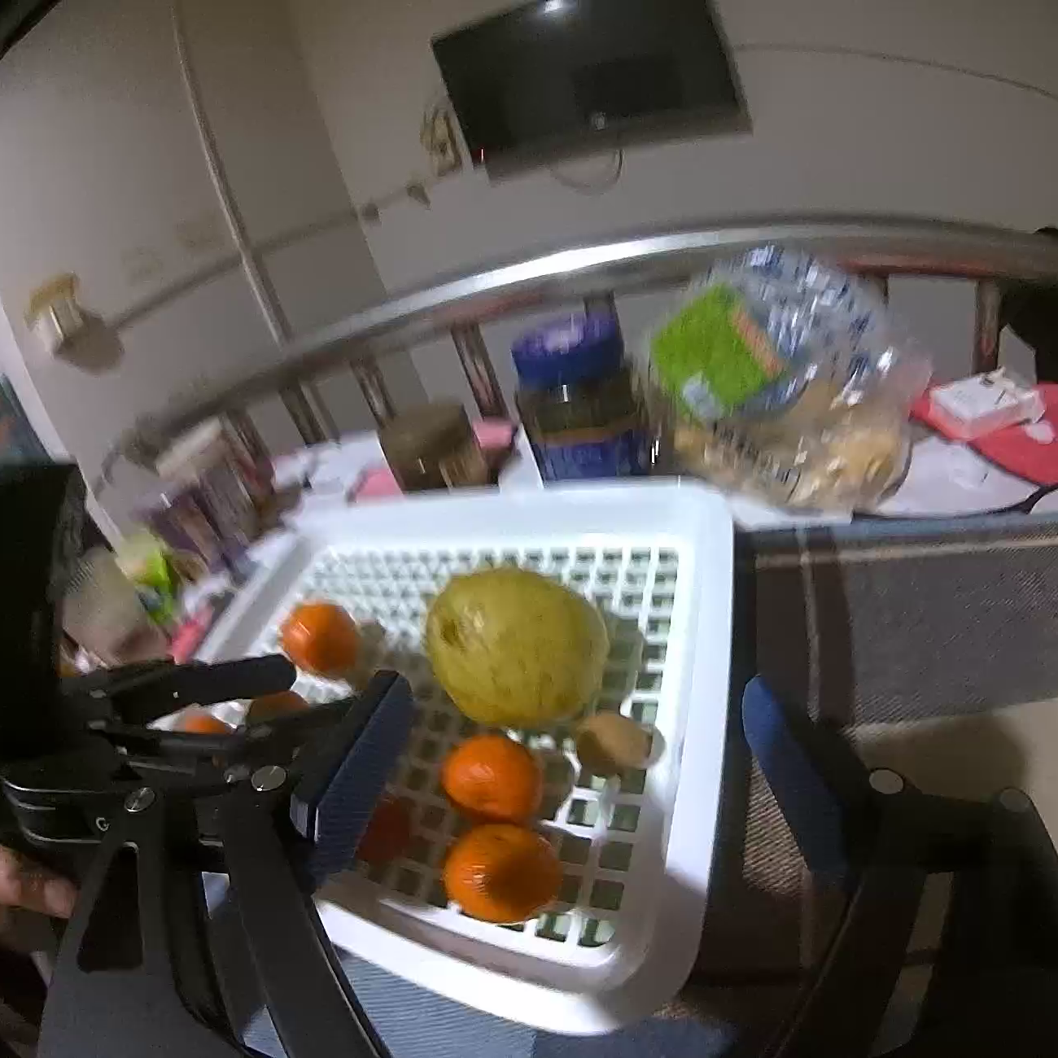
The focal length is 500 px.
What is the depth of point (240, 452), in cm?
45.9
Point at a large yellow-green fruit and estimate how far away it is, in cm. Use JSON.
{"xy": [515, 644], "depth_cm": 16.6}
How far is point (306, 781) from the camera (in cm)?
7.3
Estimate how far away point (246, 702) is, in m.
0.251
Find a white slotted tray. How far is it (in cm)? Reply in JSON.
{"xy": [650, 553], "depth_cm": 26.9}
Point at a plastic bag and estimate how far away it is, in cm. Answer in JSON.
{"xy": [786, 380], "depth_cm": 24.5}
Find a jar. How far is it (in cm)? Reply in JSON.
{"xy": [578, 405], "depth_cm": 26.4}
